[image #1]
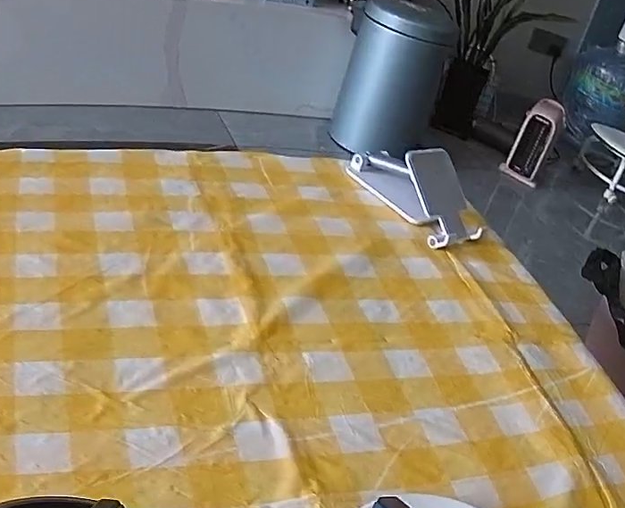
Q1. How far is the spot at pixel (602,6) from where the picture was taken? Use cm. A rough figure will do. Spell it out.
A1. two hundred sixteen centimetres

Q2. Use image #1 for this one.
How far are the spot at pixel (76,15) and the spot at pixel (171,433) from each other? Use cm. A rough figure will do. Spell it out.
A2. one hundred thirty-one centimetres

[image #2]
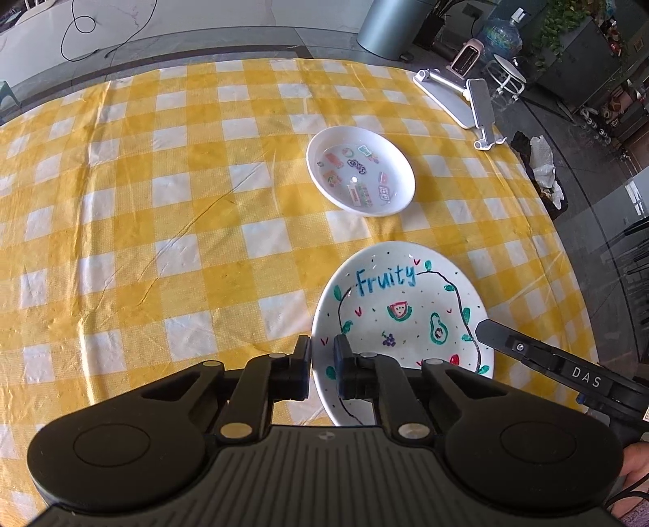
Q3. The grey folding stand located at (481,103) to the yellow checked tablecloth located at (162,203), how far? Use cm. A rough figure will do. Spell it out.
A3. thirty-seven centimetres

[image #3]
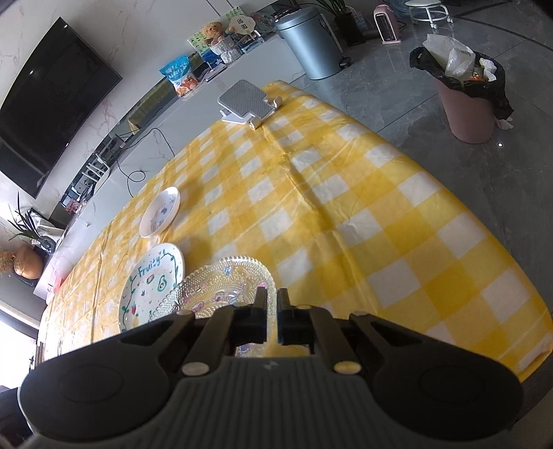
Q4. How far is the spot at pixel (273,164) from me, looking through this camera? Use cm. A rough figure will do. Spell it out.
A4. thirty centimetres

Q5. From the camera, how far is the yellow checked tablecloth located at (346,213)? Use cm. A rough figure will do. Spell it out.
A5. twenty-one centimetres

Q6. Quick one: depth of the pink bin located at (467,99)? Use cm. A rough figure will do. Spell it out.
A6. forty-four centimetres

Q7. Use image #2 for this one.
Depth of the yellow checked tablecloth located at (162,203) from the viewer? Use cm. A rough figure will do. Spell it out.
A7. nineteen centimetres

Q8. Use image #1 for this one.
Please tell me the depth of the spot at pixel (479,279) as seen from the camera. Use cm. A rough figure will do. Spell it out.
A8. fifty-eight centimetres

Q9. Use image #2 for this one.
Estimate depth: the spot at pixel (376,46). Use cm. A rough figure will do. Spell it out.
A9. one hundred five centimetres

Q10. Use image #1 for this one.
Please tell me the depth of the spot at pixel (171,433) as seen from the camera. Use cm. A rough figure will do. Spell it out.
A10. thirty-six centimetres

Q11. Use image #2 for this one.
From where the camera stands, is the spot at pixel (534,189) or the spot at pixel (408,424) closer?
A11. the spot at pixel (408,424)

